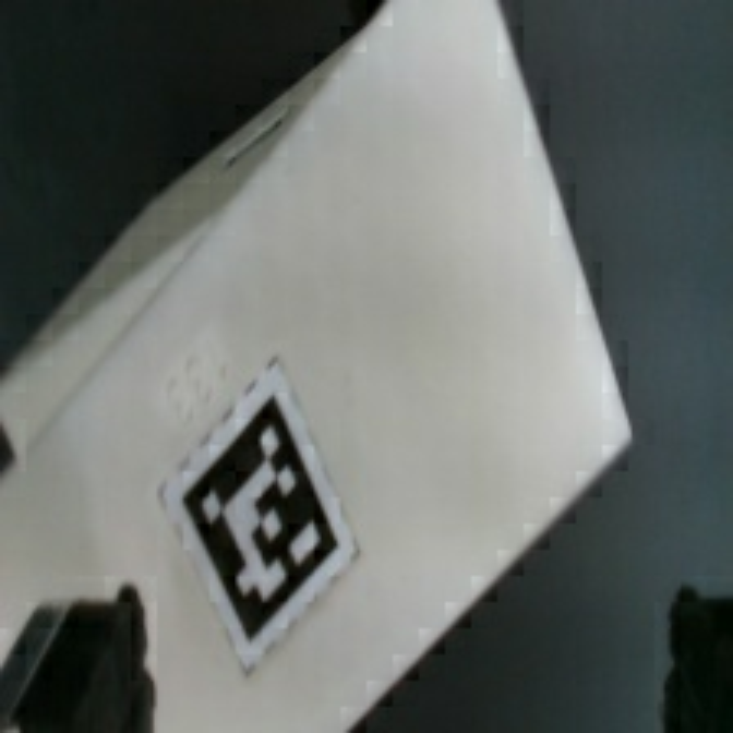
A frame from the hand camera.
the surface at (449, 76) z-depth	80 mm
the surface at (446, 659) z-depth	316 mm
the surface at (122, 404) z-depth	85 mm
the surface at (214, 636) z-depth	94 mm
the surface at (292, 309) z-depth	85 mm
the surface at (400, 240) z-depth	84 mm
